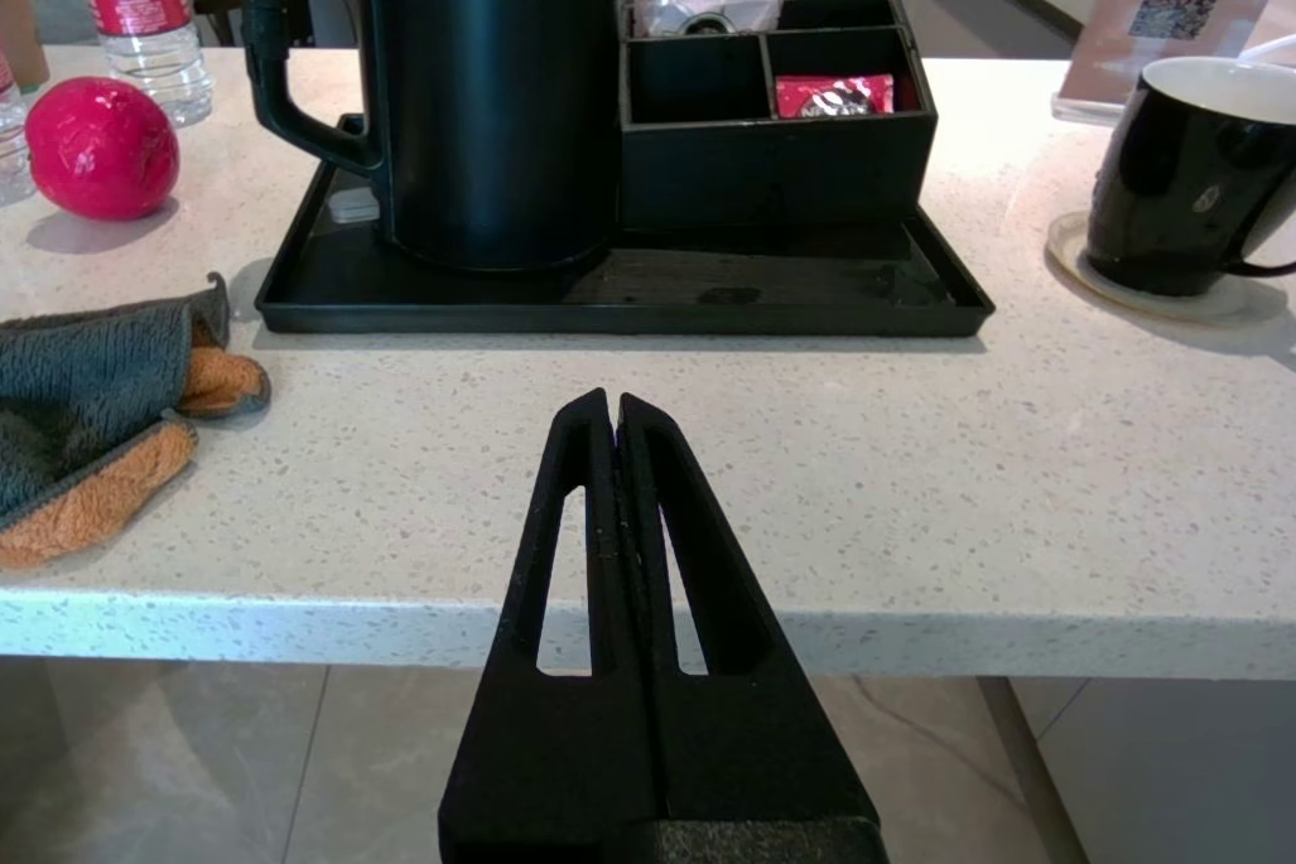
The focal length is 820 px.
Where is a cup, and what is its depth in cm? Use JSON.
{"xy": [1233, 128], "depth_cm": 37.0}
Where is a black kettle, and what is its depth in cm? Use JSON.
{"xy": [487, 146], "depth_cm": 39.7}
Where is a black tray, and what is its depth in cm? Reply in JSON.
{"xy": [852, 279], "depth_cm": 44.3}
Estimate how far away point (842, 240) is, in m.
0.469
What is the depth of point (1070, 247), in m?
0.471
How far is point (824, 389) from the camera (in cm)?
38.1
